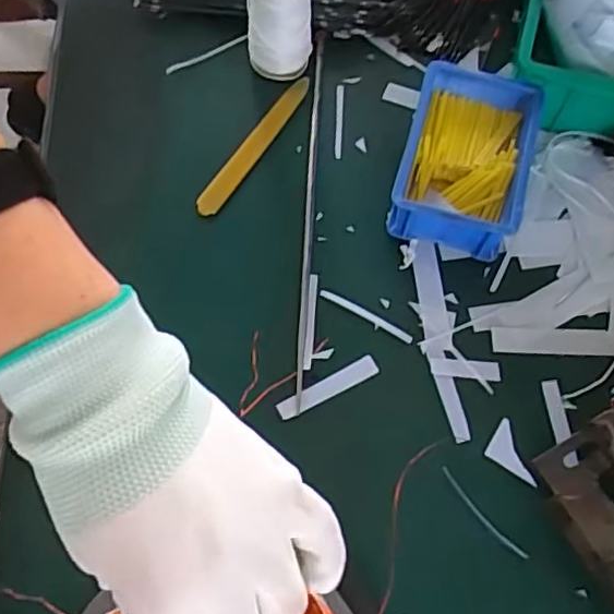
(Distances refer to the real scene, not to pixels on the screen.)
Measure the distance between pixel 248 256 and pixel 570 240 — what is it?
267 mm

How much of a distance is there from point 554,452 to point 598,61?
0.315 m

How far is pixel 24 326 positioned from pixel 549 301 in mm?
413

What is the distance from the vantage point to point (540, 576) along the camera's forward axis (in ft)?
1.461

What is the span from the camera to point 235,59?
61.6 cm

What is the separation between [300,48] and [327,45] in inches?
2.34

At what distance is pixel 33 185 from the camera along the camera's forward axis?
0.252 m

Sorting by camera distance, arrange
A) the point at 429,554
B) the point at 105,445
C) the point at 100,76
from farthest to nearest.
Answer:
the point at 100,76 > the point at 429,554 > the point at 105,445

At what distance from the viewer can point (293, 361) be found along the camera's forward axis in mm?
501

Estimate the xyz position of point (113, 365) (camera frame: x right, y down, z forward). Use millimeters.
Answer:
(-71, 22, 245)

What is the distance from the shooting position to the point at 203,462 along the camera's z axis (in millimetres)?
245

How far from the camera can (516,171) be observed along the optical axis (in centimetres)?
51.9

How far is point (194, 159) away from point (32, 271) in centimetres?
35.6

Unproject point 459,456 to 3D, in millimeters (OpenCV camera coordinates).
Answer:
(110, 107, 474)

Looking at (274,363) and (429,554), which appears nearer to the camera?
(429,554)

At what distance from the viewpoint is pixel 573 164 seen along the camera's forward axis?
583 millimetres

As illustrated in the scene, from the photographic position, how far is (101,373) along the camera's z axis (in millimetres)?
241

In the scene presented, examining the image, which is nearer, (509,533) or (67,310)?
(67,310)

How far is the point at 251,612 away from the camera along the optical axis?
25.0cm

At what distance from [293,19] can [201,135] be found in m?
0.127

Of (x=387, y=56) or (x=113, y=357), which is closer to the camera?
(x=113, y=357)

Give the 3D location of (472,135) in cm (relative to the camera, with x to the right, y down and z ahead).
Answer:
(13.7, -14.2, 54.5)

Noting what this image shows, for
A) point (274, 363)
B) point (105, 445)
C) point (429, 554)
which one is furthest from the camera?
point (274, 363)
